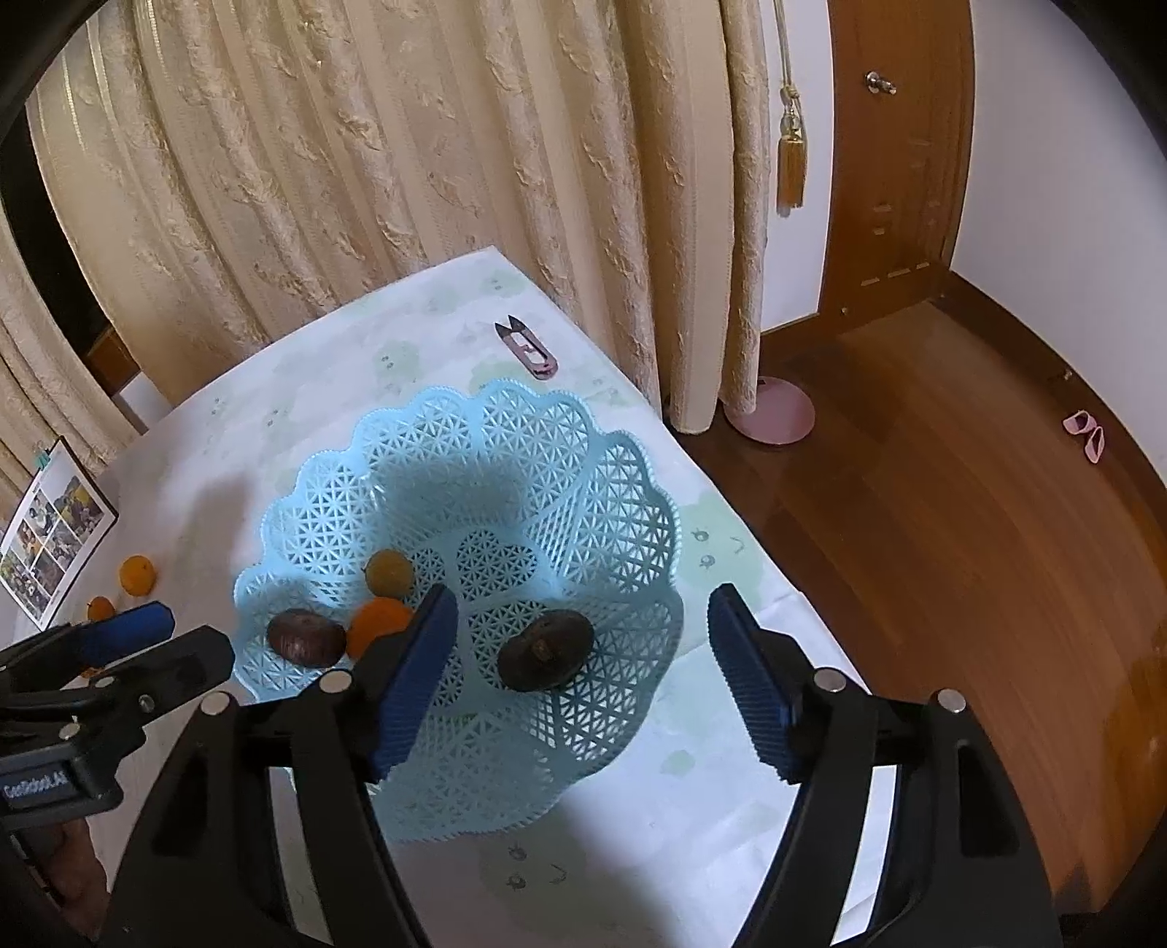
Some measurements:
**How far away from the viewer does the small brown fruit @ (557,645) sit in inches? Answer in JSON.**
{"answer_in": 6.3}

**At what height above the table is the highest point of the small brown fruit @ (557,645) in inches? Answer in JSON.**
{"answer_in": 1.3}

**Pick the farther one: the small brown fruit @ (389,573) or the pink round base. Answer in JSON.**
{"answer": "pink round base"}

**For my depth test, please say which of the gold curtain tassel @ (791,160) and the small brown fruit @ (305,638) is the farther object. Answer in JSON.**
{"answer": "gold curtain tassel"}

